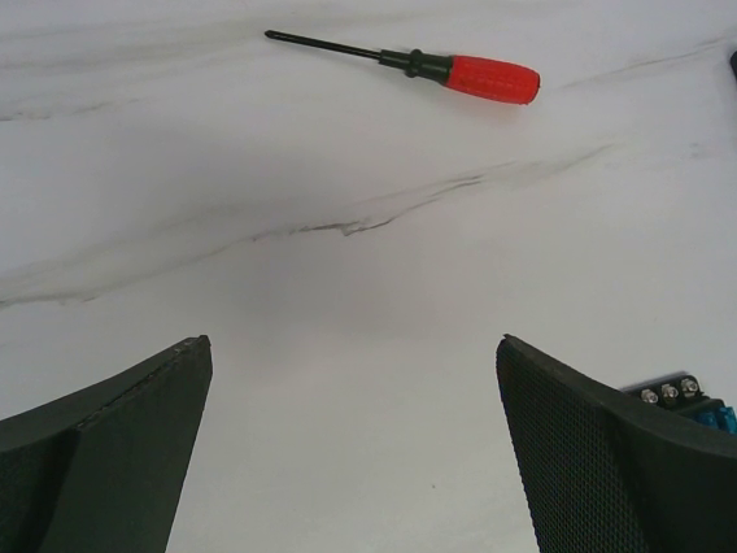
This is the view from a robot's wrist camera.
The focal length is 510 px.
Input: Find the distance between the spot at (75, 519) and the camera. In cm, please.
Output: 8.0 centimeters
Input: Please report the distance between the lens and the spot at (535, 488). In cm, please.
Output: 12.0 centimeters
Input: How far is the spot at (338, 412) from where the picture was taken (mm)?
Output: 255 millimeters
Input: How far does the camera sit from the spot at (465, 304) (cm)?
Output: 28.7 centimeters
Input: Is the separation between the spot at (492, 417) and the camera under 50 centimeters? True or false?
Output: true
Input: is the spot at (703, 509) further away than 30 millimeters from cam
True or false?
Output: true
